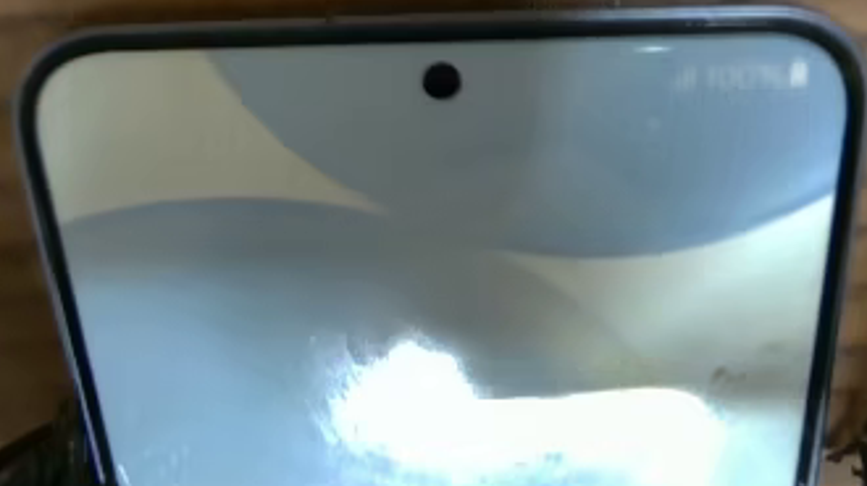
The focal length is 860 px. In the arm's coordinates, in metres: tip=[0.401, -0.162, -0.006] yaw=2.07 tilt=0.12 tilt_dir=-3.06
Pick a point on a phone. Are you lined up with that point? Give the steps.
Phone: pixel (445, 245)
Going straight down, the gripper lands at: (487, 460)
Gap right in the image ≈ -0.005 m
Gap up in the image ≈ 0.029 m
Image right, in the arm's axes = (cos(yaw), sin(yaw)) = (cos(2.07), sin(2.07)) = (-0.479, 0.878)
Image up, in the arm's axes = (-sin(yaw), cos(yaw)) = (-0.878, -0.479)
Move = gap right × image right + gap up × image up = -0.005 × (-0.479, 0.878) + 0.029 × (-0.878, -0.479) = (-0.023, -0.018) m
Goal = tip + move = (0.401, -0.162) + (-0.023, -0.018) = (0.378, -0.180) m
Distance to move = √((-0.023)² + (-0.018)²) = 0.029 m
Lined up (within 0.02 m)? 0.029 ≥ 0.02, so no
